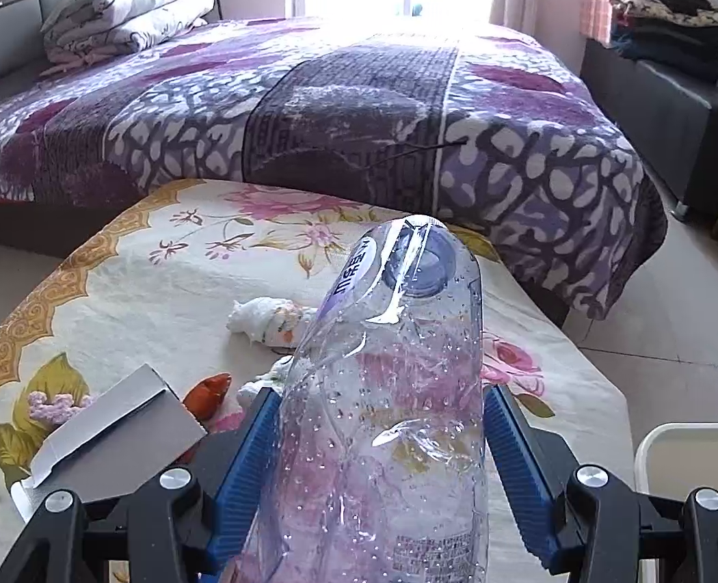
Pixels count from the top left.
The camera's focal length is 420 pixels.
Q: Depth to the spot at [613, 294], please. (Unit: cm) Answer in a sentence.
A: The spot at [613, 294] lies at roughly 51.3cm from the camera.
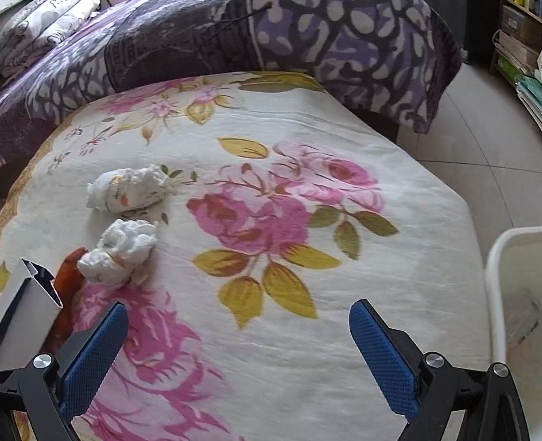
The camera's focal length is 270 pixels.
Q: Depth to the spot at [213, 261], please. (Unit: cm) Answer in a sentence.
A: The spot at [213, 261] lies at roughly 18.3cm from the camera.
